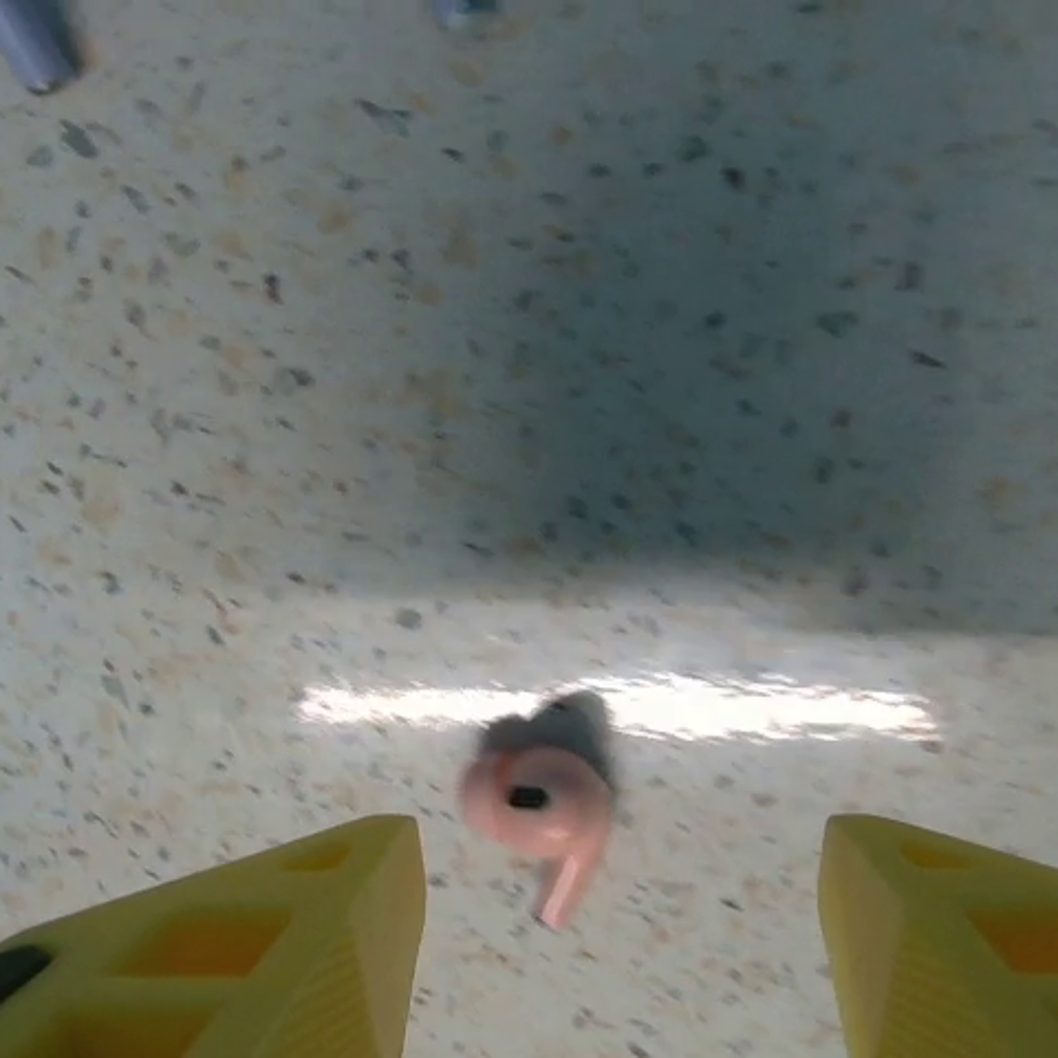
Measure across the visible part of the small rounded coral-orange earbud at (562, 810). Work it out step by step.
Real size ~ 1.5 cm
Edge pixels: (513, 847), (604, 781)
Size in pixels = sqrt((604 - 513)**2 + (847 - 781)**2) = 112 px
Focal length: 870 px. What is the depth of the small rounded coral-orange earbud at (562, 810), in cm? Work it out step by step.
Distance from the camera = focal length * real size / size in pixels = 870 * 1.5 / 112 = 11.7 cm
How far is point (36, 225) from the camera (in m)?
0.11
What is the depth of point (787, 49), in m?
0.10
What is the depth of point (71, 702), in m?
0.14
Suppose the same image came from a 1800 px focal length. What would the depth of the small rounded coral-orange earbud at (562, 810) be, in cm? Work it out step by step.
Distance from the camera = focal length * real size / size in pixels = 1800 * 1.5 / 112 = 24.1 cm
